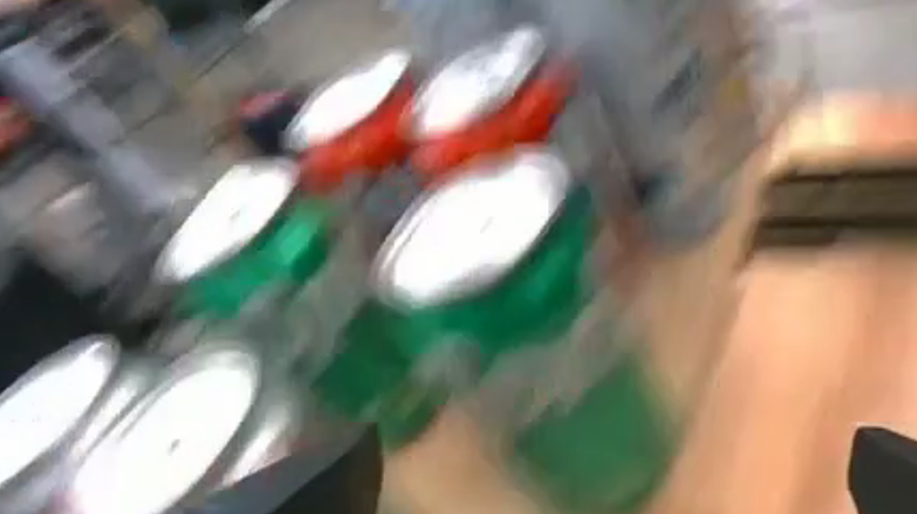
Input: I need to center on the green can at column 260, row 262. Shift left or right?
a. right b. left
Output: b.
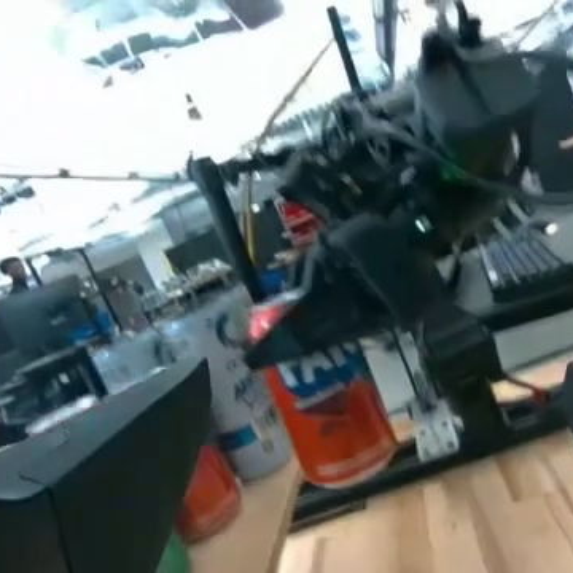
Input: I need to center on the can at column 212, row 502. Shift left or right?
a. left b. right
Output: a.
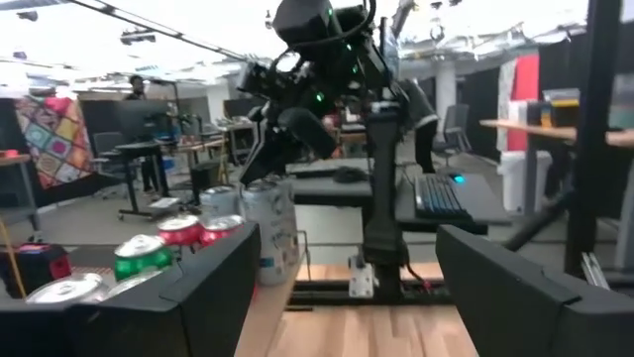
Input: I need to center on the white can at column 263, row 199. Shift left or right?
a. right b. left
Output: b.
